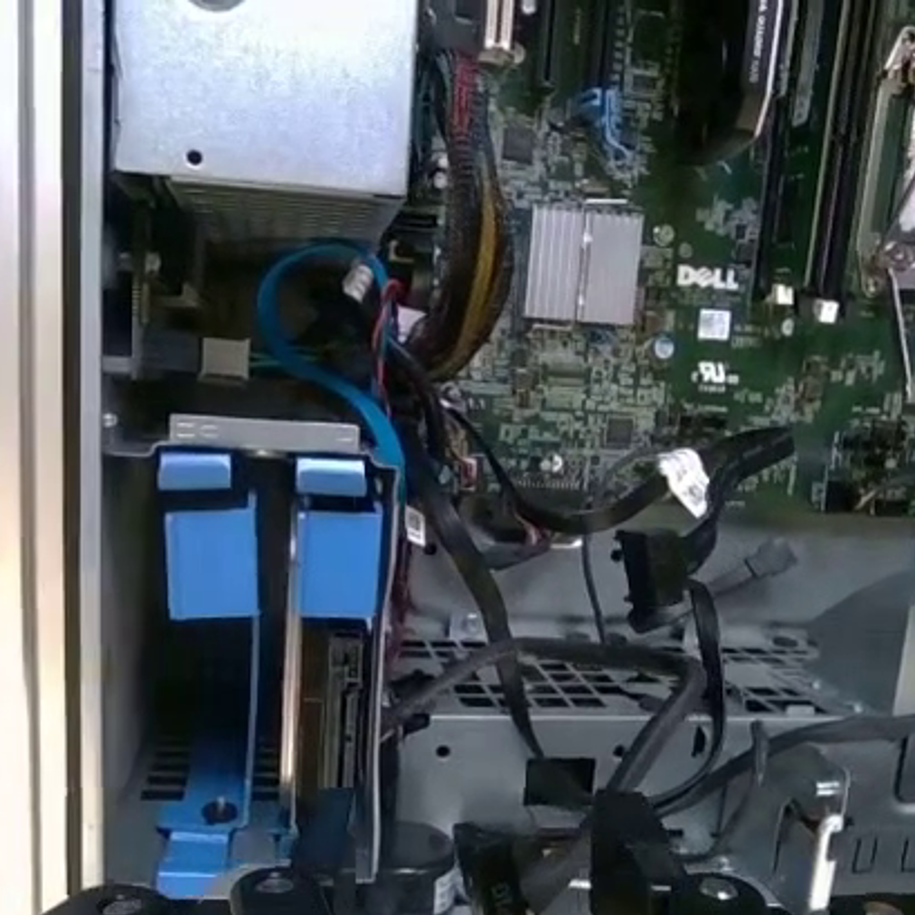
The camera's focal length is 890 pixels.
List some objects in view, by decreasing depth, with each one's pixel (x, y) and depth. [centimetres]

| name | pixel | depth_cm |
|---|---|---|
| black cable | [743, 455] | 35.7 |
| black cable | [625, 656] | 34.5 |
| black RAM slot | [777, 211] | 33.8 |
| black RAM slot | [855, 77] | 33.2 |
| black RAM slot | [544, 34] | 31.6 |
| black cable | [703, 602] | 31.2 |
| blue cable | [276, 341] | 26.6 |
| black cable | [399, 359] | 26.3 |
| black cable | [759, 755] | 25.6 |
| black cable | [450, 531] | 25.1 |
| silver heat sink | [269, 121] | 18.5 |
| black cable | [551, 875] | 17.5 |

